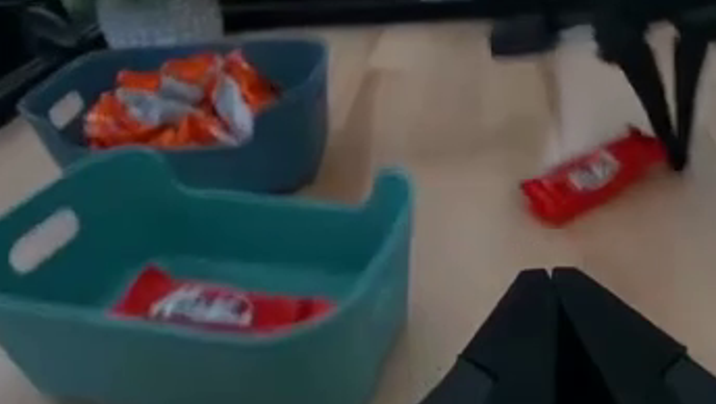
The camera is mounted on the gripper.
(1) How far back from the lens is the red candy at (x=215, y=305)? Round it.
Solution: 28 centimetres
(2) Which is more close to camera, the spot at pixel (x=194, y=215) or the spot at pixel (x=440, y=101)?
Solution: the spot at pixel (x=194, y=215)
(3) What depth does the camera see the spot at pixel (x=269, y=161) at? Round it.
Solution: 37 centimetres
(4) distance from camera to the spot at pixel (x=84, y=213)? Round it.
Solution: 32 centimetres
(5) For this image, determine the depth of the spot at pixel (x=479, y=257). Round it.
Solution: 31 centimetres
